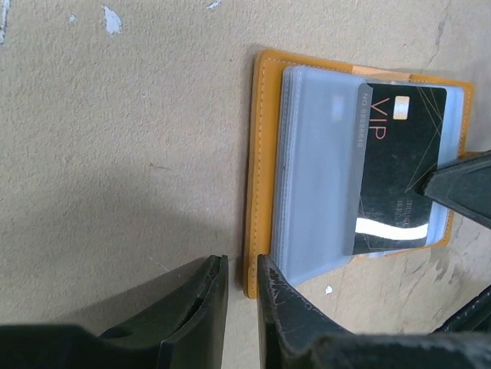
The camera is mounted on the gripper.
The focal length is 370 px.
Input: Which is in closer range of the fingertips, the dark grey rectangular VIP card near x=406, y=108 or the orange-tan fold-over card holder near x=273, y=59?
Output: The orange-tan fold-over card holder, it's closer.
